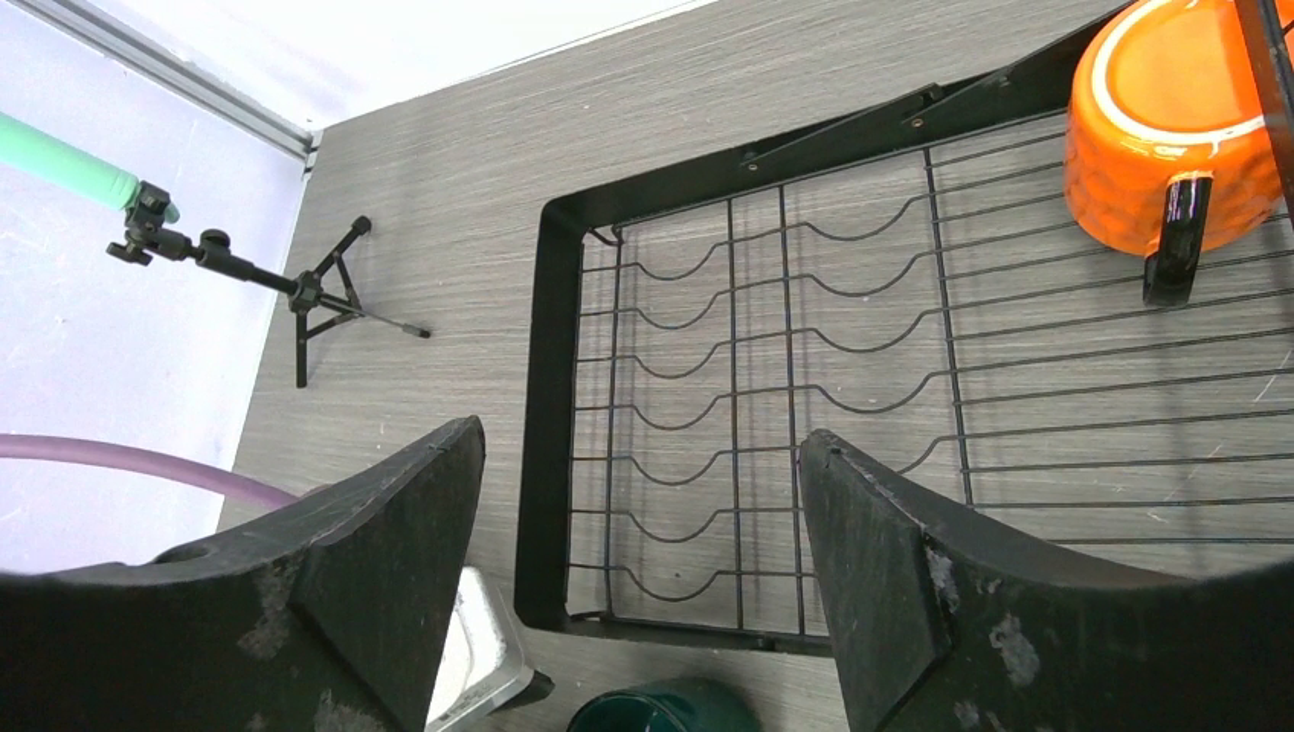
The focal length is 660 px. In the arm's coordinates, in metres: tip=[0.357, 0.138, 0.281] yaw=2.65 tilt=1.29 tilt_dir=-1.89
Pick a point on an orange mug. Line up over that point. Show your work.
Orange mug: pixel (1175, 138)
Spot straight below the gripper: (893, 546)
Error right in the picture: about 0.144 m
Error up in the picture: about 0.132 m
Picture right, in the arm's axes = (cos(yaw), sin(yaw)) = (cos(2.65), sin(2.65)) = (-0.882, 0.472)
Picture up, in the arm's axes = (-sin(yaw), cos(yaw)) = (-0.472, -0.882)
Move = error right * picture right + error up * picture up = 0.144 * (-0.882, 0.472) + 0.132 * (-0.472, -0.882) = (-0.189, -0.048) m
Target = tip + move = (0.357, 0.138) + (-0.189, -0.048) = (0.168, 0.090) m
Length of the move = sqrt((-0.189)^2 + (-0.048)^2) = 0.195 m
Lined up before moving (within 0.02 m)? 0.195 >= 0.02, so no
